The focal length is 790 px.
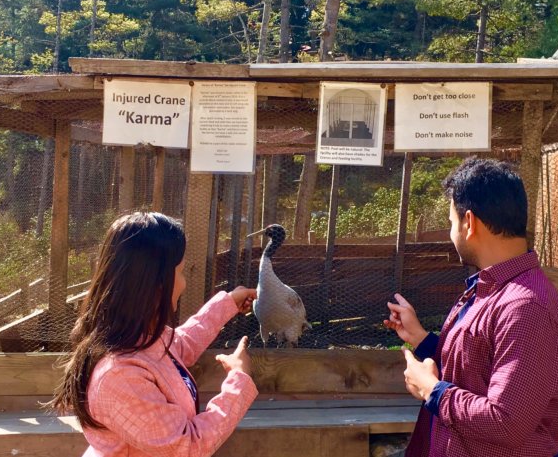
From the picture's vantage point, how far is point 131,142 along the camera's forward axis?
12.2 feet

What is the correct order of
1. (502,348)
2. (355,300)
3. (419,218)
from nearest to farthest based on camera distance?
(502,348), (355,300), (419,218)

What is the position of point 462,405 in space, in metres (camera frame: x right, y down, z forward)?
(0.48, 0.46, 2.04)

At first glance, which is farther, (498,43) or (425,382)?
(498,43)

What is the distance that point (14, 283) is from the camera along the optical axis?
4.41 m

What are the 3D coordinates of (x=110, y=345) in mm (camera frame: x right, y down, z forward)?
(-453, 316, 2140)

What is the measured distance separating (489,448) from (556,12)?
18.3 meters

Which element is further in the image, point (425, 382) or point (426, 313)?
point (426, 313)

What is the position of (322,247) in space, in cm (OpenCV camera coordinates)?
(46, 20, 826)

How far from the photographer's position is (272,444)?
3253mm

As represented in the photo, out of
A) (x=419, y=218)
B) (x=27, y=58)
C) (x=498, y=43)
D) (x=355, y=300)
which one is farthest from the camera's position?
(x=27, y=58)

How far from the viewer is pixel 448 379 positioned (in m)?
2.29

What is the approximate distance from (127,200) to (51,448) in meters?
1.42

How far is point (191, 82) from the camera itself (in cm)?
373

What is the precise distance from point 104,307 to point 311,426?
4.43ft

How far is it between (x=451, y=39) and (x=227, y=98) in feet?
62.3

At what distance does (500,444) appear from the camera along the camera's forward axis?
6.82 feet

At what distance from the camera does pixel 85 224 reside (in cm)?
447

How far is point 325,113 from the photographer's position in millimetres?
3613

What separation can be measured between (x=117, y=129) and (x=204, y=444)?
197 cm

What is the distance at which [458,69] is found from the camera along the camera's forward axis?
135 inches

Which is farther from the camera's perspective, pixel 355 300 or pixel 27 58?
pixel 27 58

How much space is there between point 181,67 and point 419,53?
22.5m
